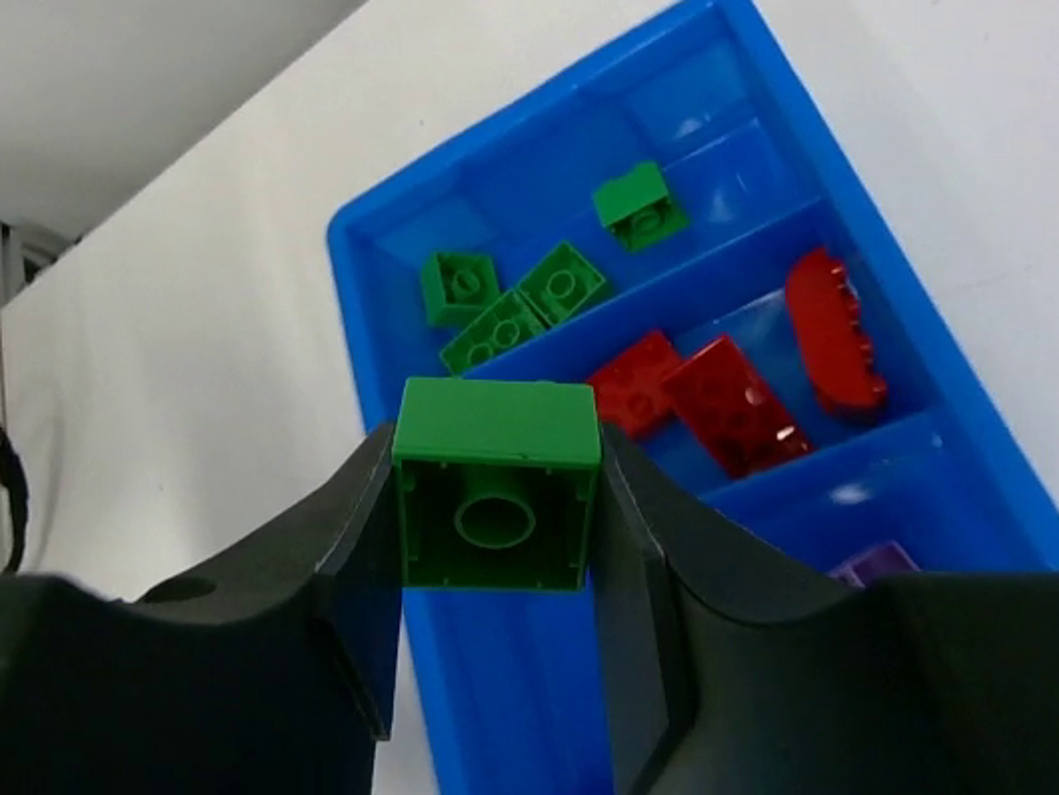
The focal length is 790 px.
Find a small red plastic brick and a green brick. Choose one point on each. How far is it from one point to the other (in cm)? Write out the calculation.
Small red plastic brick: pixel (718, 390), depth ~ 29.6 cm
Green brick: pixel (494, 460), depth ~ 11.9 cm
Gap across the image ~ 8.0 cm
Depth gap = 29.6 - 11.9 = 17.7 cm
Distance = sqrt(gap across the image**2 + depth gap**2) = sqrt(8.0**2 + 17.7**2) = 19.4 cm
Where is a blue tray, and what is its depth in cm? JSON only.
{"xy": [694, 90], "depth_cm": 33.8}
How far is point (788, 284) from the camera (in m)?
0.300
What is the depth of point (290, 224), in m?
0.492
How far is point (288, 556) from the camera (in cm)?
8.3
